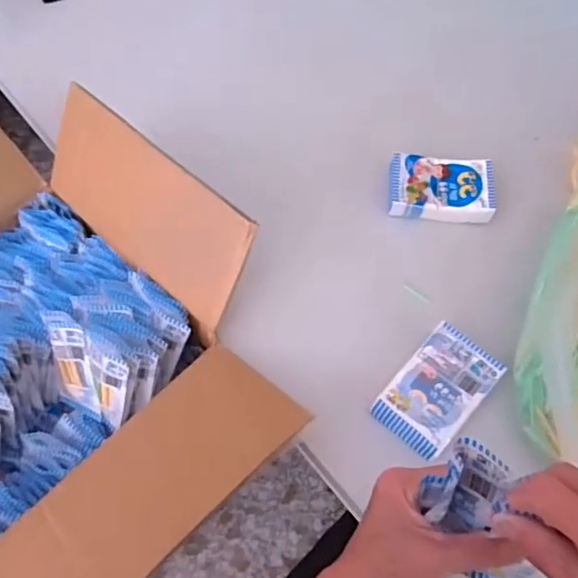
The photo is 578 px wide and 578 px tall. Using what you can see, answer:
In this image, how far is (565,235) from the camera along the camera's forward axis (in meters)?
0.540

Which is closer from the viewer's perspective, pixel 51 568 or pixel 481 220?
pixel 51 568

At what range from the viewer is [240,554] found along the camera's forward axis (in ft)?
3.511

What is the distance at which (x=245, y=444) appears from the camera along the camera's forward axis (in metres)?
0.450

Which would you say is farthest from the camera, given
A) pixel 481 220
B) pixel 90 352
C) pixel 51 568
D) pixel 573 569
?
pixel 481 220

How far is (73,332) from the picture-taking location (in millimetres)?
526

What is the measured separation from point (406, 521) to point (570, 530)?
10.1cm

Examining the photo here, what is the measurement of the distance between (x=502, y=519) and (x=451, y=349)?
0.232m

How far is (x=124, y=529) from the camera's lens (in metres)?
0.426

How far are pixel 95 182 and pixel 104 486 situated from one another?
31.3 cm

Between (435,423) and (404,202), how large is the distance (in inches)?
9.00

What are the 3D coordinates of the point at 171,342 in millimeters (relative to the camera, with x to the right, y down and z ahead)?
(-111, 51, 543)

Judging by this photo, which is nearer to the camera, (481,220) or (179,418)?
(179,418)

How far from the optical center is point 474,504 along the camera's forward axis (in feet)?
1.148

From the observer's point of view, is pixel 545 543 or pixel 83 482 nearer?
pixel 545 543

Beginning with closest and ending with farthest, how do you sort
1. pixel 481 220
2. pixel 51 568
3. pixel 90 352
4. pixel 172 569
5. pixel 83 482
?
pixel 51 568
pixel 83 482
pixel 90 352
pixel 481 220
pixel 172 569

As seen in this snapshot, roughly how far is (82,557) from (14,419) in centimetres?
18.9

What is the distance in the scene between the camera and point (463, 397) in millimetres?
507

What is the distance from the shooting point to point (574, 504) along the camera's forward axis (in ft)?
0.904

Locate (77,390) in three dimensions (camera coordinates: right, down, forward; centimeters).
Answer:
(-20.8, 10.0, 56.3)

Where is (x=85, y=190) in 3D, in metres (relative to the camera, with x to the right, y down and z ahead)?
(-0.214, -0.104, 0.603)

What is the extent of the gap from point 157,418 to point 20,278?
0.225 m

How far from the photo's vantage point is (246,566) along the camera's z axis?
1.063 metres
